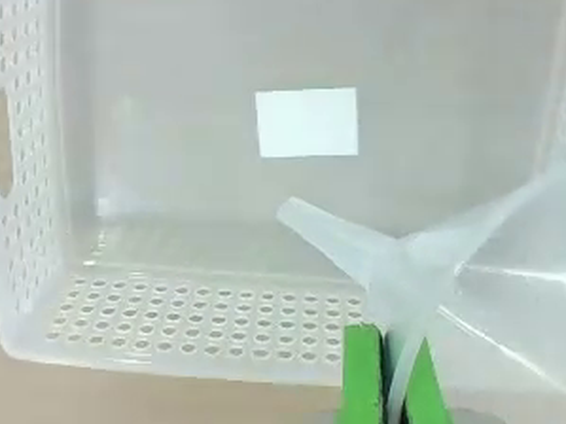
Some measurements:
If this photo were flipped left to right, which half would the funnel appear in, left or right?
Answer:
left
If the funnel gets towed away from the middle of the image, which side goes last, right or left?
Answer:
left
